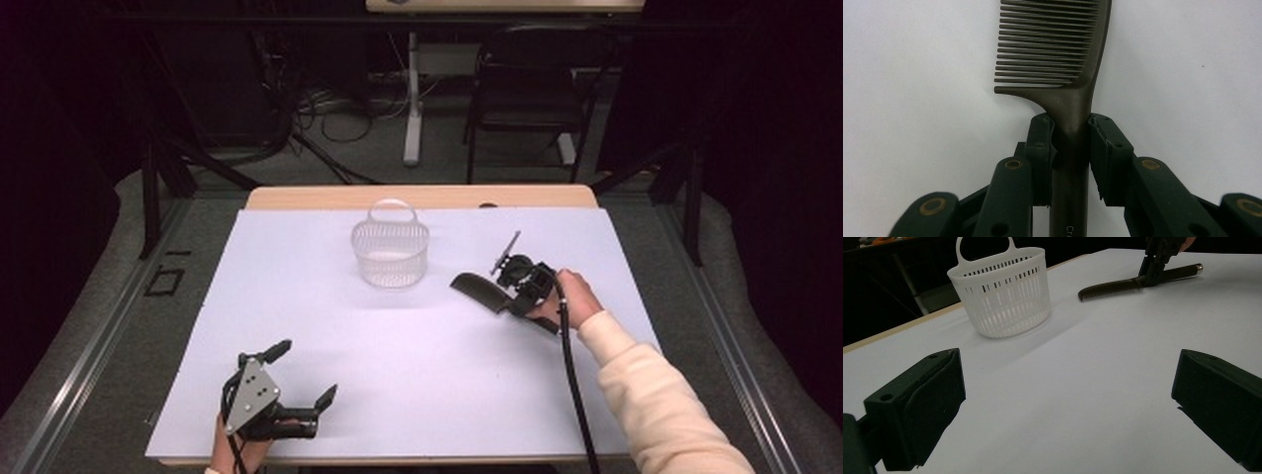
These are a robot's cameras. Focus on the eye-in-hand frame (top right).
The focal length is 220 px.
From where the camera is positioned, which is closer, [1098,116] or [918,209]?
[918,209]

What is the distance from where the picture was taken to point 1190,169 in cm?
12.3

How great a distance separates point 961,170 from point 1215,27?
15.5 cm

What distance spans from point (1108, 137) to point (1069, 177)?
2.3cm

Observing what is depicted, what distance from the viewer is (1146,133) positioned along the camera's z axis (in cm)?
11.7

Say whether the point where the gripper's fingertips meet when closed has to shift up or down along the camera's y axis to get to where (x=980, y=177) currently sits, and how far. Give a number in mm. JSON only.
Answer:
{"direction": "down", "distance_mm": 23}

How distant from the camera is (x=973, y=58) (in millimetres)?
103

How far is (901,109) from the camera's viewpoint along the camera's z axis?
10.1 centimetres

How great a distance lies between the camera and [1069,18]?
78 mm

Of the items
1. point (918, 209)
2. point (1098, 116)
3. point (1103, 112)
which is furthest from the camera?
point (1103, 112)

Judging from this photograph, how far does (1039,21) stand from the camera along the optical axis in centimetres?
7.8

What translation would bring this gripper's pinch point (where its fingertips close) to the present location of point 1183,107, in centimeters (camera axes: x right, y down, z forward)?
(6.4, -1.3, 0.6)

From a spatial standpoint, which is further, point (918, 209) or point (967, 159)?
point (967, 159)

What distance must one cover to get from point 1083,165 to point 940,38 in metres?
0.087

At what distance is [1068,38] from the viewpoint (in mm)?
79

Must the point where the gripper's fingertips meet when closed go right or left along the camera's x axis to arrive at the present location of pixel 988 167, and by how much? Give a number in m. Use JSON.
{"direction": "left", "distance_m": 0.041}

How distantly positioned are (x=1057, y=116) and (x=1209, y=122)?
0.318 feet

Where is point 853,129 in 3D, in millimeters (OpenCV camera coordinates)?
(-92, 5, 99)

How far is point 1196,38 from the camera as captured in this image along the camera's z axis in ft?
0.379

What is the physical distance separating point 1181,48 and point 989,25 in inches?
3.95

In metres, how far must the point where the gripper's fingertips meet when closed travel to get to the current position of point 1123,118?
0.030

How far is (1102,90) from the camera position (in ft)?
0.366

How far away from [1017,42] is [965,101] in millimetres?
41

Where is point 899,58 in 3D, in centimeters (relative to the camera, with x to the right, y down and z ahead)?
(-7.1, -2.8, 9.9)

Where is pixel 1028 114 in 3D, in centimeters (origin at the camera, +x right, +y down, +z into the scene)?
(-1.1, -0.2, 10.3)

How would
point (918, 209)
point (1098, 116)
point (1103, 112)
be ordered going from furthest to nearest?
point (1103, 112) → point (1098, 116) → point (918, 209)
